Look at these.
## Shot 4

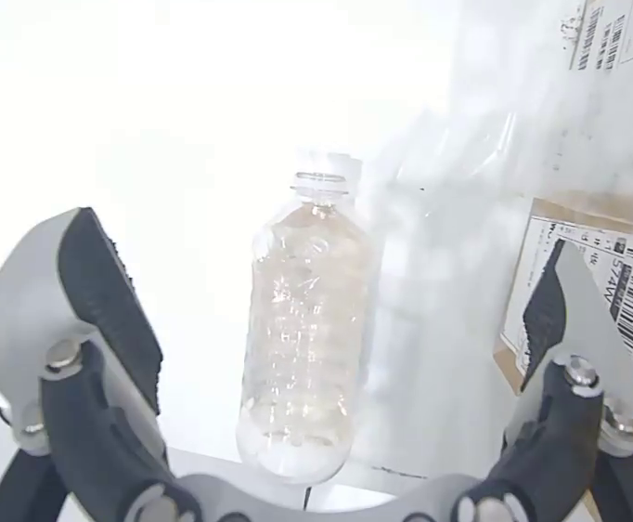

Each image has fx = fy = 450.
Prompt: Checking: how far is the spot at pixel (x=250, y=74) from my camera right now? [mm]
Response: 259 millimetres.

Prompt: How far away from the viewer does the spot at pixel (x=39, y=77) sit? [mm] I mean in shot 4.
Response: 272 millimetres.

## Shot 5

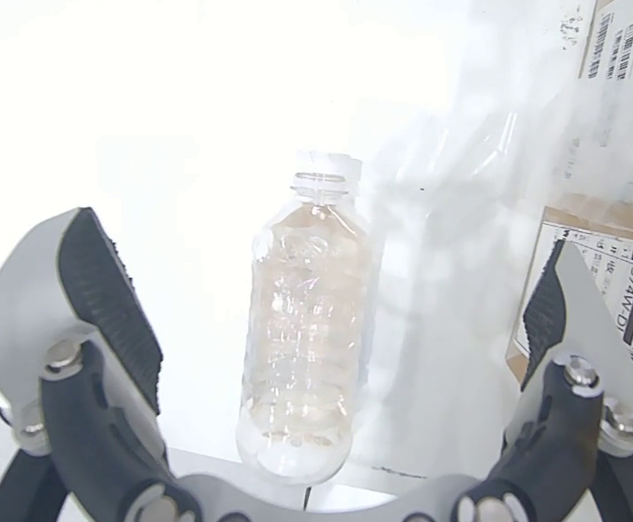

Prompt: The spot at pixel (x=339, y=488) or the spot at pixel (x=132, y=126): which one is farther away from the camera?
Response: The spot at pixel (x=339, y=488).

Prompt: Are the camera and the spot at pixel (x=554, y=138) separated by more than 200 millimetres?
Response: Yes.

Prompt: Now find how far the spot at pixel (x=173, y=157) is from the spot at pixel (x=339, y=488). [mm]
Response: 251 millimetres.

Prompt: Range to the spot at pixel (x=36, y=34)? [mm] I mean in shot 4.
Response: 265 millimetres.

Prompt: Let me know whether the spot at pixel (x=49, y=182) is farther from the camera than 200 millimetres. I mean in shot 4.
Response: Yes.

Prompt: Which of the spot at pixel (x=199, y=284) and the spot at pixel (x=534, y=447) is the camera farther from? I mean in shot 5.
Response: The spot at pixel (x=199, y=284).

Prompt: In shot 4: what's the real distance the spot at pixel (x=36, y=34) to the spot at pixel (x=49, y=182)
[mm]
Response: 93 millimetres.

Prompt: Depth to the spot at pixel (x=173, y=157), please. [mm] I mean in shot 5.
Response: 276 millimetres.

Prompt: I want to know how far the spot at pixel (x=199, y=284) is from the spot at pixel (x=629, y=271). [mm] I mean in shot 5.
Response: 237 millimetres.

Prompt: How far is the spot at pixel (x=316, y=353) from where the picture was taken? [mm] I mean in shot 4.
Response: 266 millimetres.

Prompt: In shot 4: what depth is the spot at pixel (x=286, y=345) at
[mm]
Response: 265 millimetres.

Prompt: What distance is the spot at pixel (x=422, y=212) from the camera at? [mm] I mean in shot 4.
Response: 269 millimetres.

